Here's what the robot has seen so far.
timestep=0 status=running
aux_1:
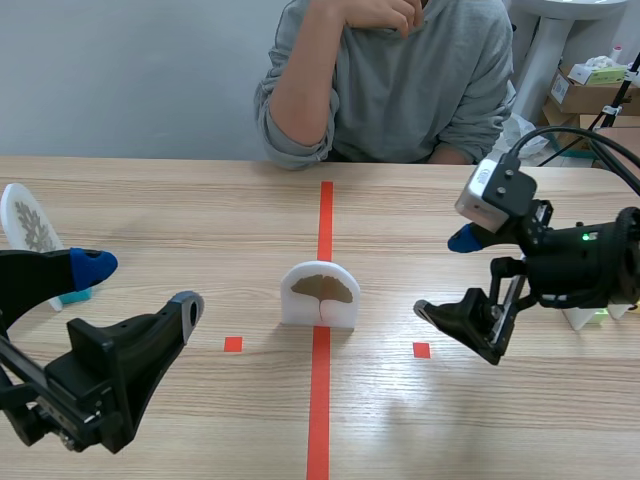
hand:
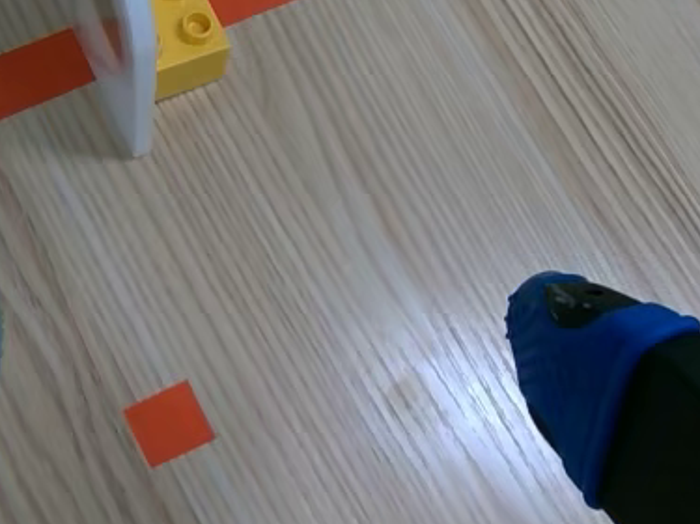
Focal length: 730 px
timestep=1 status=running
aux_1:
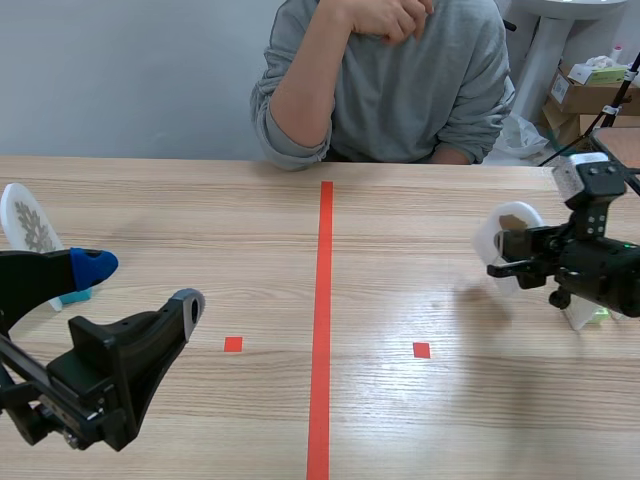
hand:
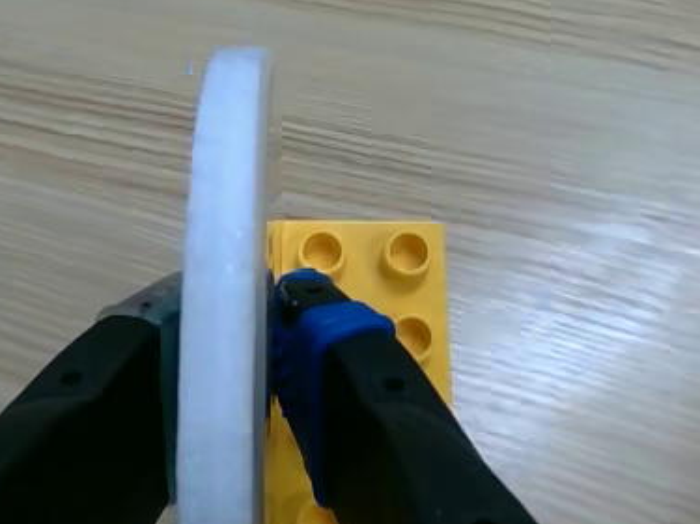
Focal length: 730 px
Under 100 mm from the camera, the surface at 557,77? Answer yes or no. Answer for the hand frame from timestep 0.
no
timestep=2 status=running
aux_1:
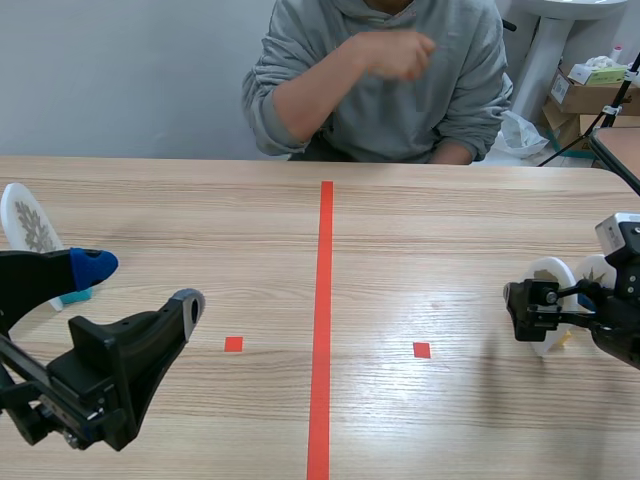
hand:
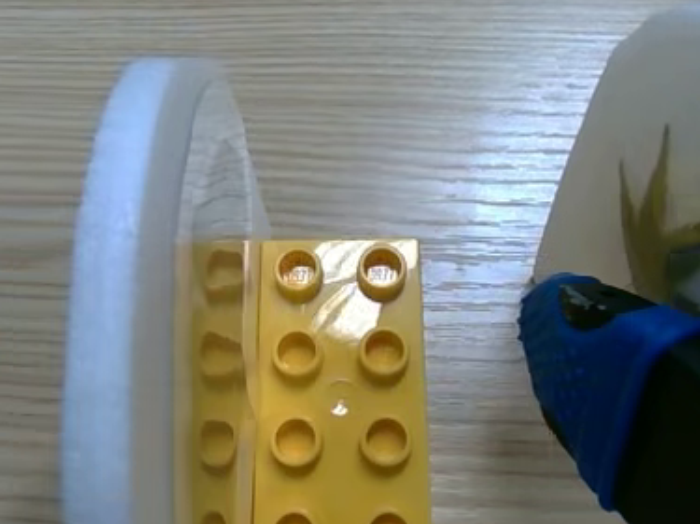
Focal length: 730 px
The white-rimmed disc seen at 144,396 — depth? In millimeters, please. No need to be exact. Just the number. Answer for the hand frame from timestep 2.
64
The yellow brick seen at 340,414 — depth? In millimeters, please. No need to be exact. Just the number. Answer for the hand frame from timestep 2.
129
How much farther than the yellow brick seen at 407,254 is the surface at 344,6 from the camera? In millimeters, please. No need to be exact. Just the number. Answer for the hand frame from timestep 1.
111
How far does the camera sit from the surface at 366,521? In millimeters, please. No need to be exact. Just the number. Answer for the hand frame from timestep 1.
87
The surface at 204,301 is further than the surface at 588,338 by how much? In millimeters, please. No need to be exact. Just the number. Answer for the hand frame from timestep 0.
120
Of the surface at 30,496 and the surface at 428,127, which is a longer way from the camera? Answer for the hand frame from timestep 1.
surface at 428,127
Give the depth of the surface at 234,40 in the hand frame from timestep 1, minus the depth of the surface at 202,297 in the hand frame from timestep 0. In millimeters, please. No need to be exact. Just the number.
44
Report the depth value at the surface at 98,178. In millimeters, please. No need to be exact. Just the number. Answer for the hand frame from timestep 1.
239
